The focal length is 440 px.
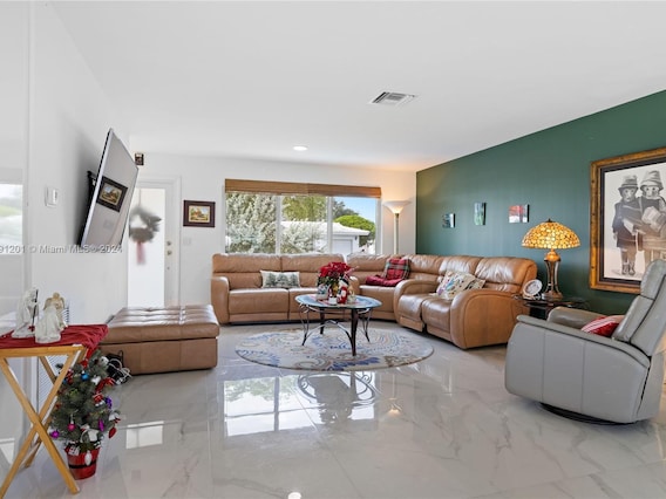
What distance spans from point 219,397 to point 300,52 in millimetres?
2361

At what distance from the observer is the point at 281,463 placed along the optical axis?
2.13 meters

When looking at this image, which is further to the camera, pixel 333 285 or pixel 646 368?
pixel 333 285

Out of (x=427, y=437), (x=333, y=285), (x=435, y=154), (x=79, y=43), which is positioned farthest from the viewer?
(x=435, y=154)

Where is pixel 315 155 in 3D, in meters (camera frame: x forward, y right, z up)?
(6.25, -0.24, 1.33)

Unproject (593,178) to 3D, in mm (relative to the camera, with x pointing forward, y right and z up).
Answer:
(4018, 2409, 655)

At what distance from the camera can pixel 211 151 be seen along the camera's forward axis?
242 inches

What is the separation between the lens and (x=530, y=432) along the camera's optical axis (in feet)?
8.08

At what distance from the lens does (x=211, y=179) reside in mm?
6624

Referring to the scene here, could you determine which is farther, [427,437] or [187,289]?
[187,289]

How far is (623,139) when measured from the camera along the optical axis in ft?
12.4

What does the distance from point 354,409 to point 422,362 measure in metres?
1.29

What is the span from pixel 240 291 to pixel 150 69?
10.0ft

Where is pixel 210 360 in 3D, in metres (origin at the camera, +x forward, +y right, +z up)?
(3.63, -0.99, -0.90)

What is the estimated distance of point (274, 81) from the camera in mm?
3432

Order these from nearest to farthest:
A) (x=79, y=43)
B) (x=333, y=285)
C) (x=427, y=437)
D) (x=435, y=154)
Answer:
(x=427, y=437), (x=79, y=43), (x=333, y=285), (x=435, y=154)

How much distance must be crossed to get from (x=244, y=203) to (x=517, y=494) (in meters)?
5.70

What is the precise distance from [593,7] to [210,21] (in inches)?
81.7

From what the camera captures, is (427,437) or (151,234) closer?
(427,437)

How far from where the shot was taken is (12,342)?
1824mm

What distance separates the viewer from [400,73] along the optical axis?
10.5 feet

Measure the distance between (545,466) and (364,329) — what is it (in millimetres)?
3029

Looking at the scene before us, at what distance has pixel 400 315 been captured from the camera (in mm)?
5441
